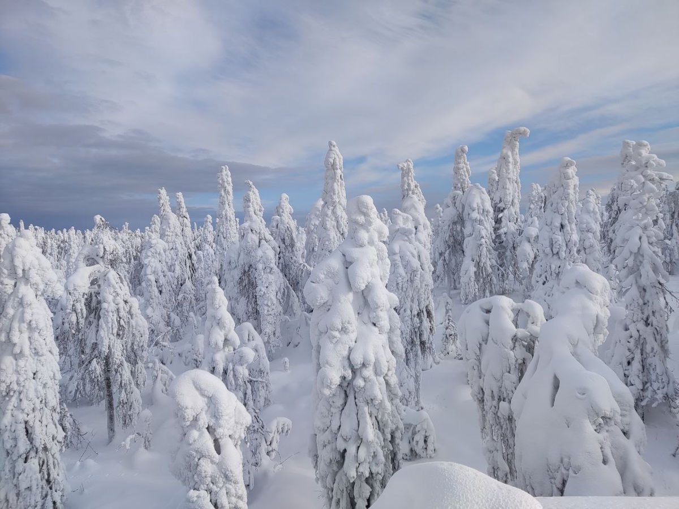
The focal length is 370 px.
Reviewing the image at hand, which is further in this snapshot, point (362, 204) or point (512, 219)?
point (512, 219)

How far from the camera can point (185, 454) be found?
7.68m

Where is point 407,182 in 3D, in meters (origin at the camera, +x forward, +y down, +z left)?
(27.23, -5.38, -5.04)

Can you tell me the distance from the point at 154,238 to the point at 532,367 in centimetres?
3060

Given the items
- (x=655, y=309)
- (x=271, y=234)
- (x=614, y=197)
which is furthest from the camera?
(x=271, y=234)

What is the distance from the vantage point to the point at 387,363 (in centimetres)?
881

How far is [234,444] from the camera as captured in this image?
27.7 ft

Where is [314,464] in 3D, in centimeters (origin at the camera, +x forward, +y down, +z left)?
(955, 550, 66)

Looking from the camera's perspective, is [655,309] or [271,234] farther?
[271,234]

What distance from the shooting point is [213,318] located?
13.3 m

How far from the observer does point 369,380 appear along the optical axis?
859 cm

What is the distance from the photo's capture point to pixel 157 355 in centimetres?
2652

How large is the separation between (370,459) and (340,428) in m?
0.97

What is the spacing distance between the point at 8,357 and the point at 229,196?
25777 mm

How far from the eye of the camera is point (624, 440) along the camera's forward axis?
6160 mm

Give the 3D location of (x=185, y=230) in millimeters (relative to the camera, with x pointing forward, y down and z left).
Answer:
(40531, -2670, 17119)

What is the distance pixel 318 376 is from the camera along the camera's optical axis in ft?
28.2

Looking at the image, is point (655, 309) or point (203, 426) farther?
point (655, 309)

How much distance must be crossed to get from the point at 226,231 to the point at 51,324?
24.3 m

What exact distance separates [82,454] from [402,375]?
14.7 metres

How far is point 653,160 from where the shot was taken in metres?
13.4

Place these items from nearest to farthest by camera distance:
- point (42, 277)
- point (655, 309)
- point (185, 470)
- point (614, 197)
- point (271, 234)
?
point (185, 470), point (42, 277), point (655, 309), point (614, 197), point (271, 234)

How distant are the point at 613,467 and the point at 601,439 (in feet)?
1.50
